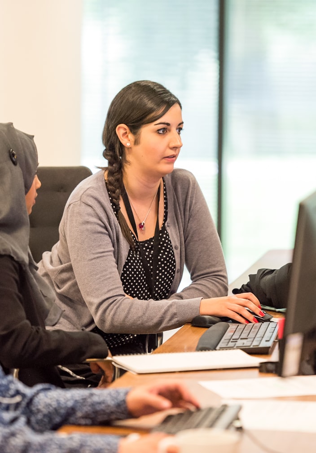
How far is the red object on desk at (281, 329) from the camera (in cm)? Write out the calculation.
Opposite edges: (281, 318), (279, 339)
True size: about 4.3 cm
Size in the image = sqrt((281 - 279)^2 + (339 - 318)^2) = 21 px
Focal length: about 1750 px
Depth = focal length * true size / size in the image = 1750 * 4.3 / 21 = 358.3 cm
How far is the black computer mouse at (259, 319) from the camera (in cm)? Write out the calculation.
Opposite edges: (221, 317), (272, 317)
True size: about 11.6 cm
Size in the image = 272 - 221 = 51 px
Depth = focal length * true size / size in the image = 1750 * 11.6 / 51 = 398.0 cm
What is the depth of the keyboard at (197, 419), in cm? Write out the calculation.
Opposite edges: (157, 425), (239, 418)
True size: about 15.6 cm
Size in the image = sqrt((239 - 157)^2 + (425 - 418)^2) = 82 px
Depth = focal length * true size / size in the image = 1750 * 15.6 / 82 = 332.9 cm
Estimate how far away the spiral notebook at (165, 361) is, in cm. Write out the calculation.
Opposite edges: (89, 361), (245, 352)
True size: about 32.7 cm
Size in the image = sqrt((245 - 89)^2 + (361 - 352)^2) = 156 px
Depth = focal length * true size / size in the image = 1750 * 32.7 / 156 = 366.8 cm
